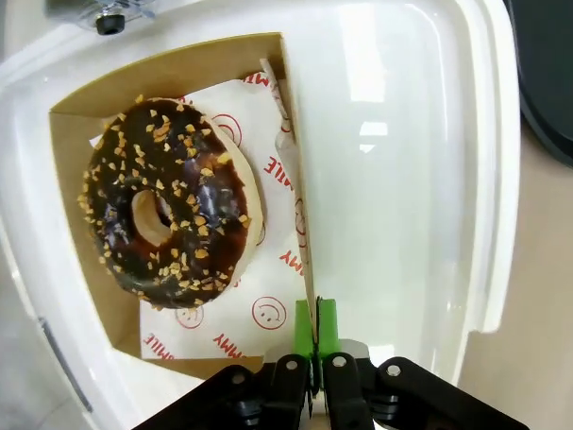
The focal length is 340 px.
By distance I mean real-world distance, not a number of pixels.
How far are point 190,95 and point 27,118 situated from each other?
4.79 inches

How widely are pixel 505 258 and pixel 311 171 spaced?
0.298 ft

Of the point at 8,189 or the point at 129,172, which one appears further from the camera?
the point at 8,189

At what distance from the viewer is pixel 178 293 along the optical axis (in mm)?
130

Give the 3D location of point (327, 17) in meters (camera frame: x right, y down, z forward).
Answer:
(0.016, -0.080, 0.122)

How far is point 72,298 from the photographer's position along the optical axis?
7.70 inches

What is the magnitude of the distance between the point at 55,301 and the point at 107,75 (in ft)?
0.564

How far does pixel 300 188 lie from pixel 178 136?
0.169 feet

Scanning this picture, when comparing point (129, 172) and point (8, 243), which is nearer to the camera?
point (129, 172)

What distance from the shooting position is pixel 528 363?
0.536 ft

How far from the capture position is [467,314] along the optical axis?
13.6 cm

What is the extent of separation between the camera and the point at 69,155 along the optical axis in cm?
14.1

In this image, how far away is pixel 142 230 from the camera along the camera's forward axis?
0.435ft

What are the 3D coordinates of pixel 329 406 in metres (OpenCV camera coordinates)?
(0.011, 0.049, 0.077)

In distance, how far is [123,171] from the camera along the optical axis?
0.121 metres

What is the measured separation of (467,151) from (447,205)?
0.026 meters

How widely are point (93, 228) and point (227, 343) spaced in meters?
0.087

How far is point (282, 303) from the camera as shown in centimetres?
16.0

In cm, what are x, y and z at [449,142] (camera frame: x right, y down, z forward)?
(6.8, -3.1, 12.9)

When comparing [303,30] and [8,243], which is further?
[8,243]

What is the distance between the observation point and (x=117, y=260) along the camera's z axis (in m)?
0.130
